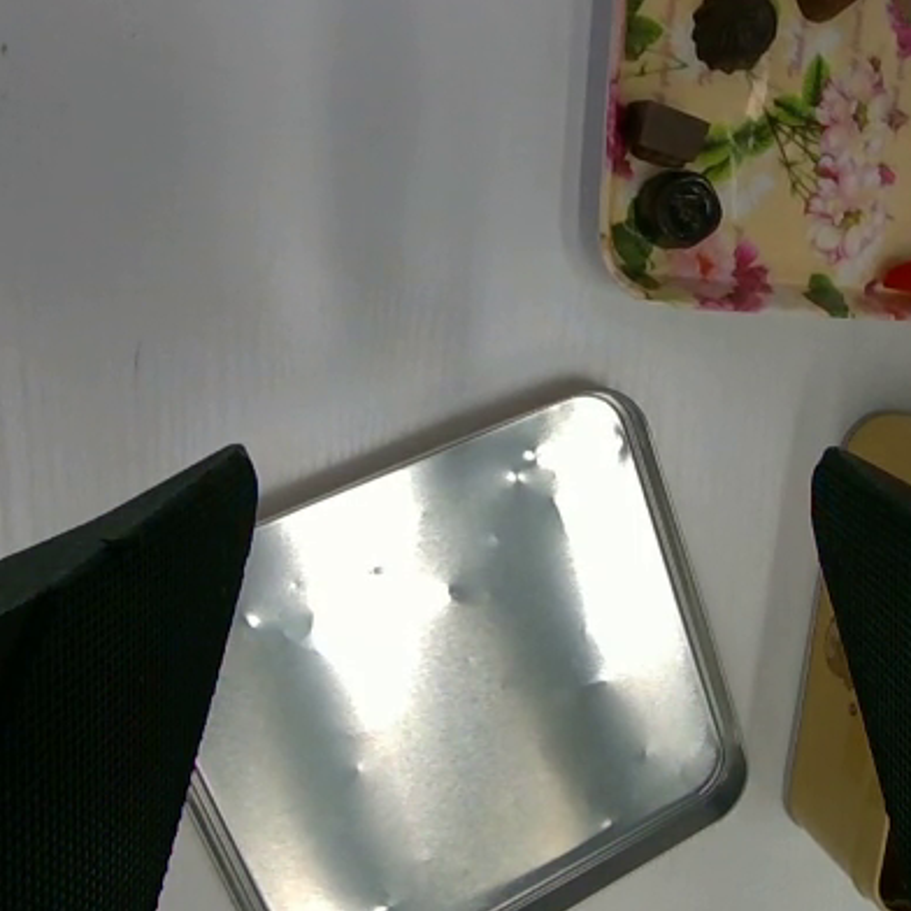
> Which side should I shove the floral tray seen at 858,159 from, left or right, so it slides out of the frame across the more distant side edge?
right
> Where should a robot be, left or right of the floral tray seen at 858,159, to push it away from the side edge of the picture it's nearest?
right
